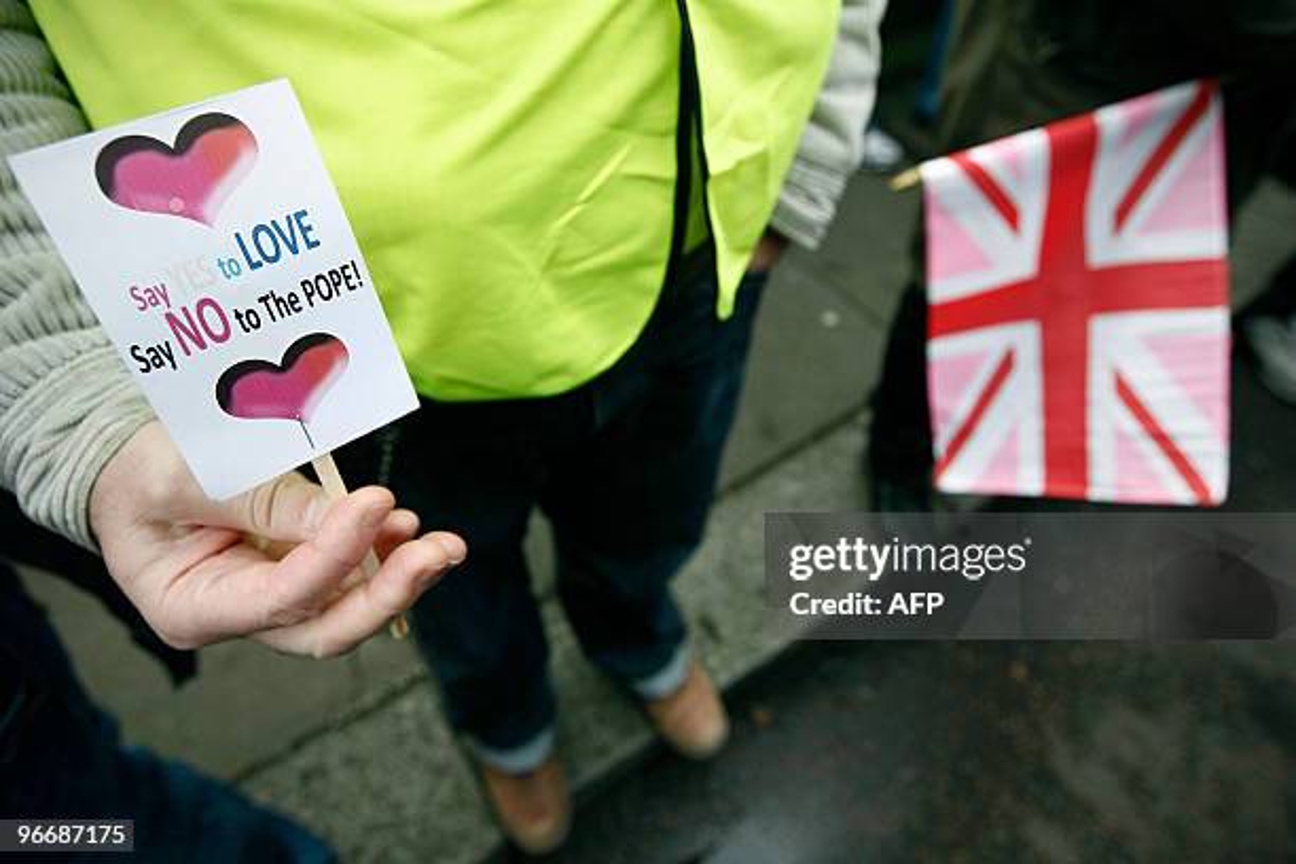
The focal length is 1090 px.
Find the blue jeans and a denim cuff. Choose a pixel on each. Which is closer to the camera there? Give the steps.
Blue jeans: pixel (589, 502), depth ≈ 157.2 cm
Denim cuff: pixel (515, 754), depth ≈ 179.6 cm
Depths: 157.2 < 179.6
Closer: blue jeans
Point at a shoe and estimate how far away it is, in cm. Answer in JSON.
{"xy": [530, 805], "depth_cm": 186.9}
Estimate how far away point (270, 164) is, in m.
0.890
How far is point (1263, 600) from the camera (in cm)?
220.7
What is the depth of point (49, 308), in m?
0.973
